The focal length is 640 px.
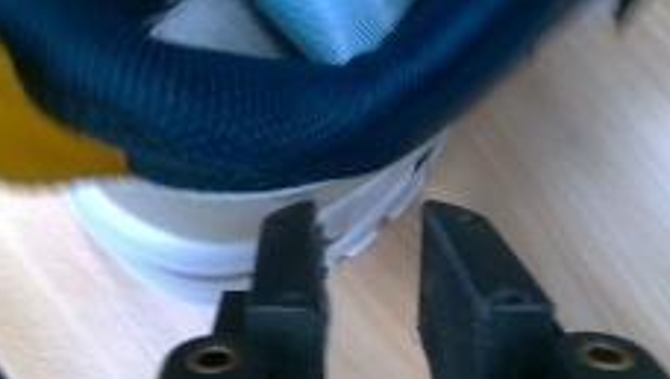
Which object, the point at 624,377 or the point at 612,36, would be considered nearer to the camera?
the point at 624,377

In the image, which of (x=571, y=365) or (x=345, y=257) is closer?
(x=571, y=365)

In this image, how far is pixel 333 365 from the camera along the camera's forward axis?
0.158 metres

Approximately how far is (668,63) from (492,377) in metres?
0.119

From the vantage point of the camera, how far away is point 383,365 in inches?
6.18

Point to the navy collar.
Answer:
(283, 104)

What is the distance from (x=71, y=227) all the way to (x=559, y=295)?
12.3 centimetres

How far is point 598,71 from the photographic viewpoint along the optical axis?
0.524 ft

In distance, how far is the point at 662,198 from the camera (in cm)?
15.7

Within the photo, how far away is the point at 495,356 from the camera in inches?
2.83

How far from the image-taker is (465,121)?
6.29 inches

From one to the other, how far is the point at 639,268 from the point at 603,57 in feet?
0.172

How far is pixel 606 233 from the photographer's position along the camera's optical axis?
15.7 cm

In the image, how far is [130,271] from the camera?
15.9 centimetres

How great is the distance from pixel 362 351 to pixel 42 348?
0.268 feet

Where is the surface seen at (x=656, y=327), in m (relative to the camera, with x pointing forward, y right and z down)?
(0.156, 0.078, 0.034)

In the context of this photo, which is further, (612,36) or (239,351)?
(612,36)

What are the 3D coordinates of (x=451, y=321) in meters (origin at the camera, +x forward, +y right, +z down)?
(0.083, 0.015, 0.017)
